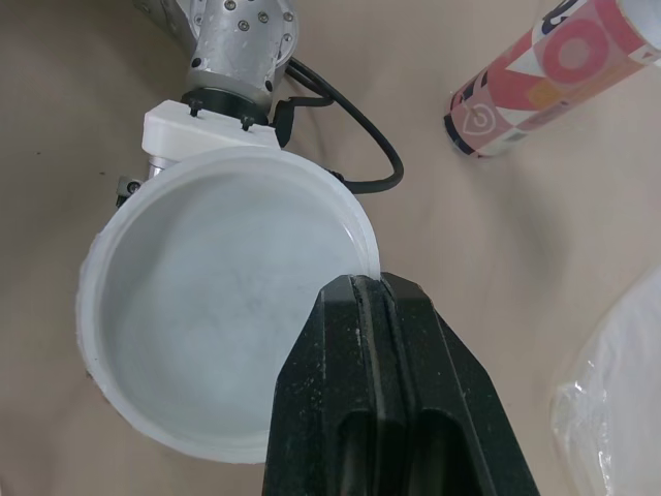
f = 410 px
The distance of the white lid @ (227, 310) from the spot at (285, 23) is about 176 mm.
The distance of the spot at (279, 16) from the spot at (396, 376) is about 211 mm.
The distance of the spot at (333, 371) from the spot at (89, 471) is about 193 mm.
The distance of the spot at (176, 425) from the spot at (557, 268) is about 373 mm.
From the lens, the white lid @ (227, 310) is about 106 mm away.
